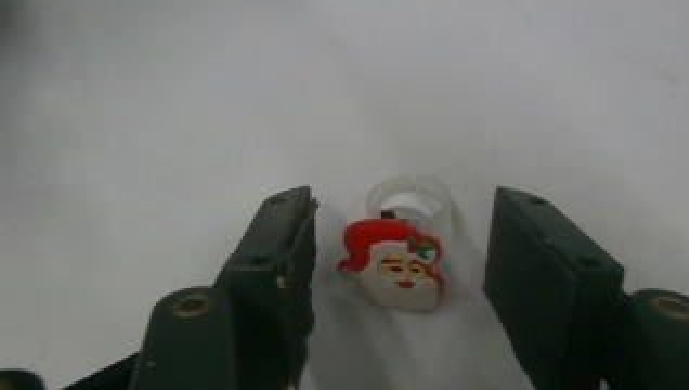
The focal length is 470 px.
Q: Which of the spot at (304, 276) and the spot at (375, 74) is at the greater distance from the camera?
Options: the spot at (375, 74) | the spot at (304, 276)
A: the spot at (375, 74)
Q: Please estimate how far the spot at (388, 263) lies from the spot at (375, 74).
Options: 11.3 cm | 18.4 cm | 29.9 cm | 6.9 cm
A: 6.9 cm
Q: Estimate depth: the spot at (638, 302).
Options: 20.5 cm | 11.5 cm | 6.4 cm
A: 6.4 cm
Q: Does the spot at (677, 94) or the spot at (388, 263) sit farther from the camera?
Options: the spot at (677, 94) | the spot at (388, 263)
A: the spot at (677, 94)
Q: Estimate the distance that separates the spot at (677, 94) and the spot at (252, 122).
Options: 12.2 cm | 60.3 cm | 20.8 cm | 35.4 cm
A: 12.2 cm
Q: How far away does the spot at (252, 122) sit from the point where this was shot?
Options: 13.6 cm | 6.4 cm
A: 13.6 cm
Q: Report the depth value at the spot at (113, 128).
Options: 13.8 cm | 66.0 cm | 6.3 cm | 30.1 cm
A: 13.8 cm
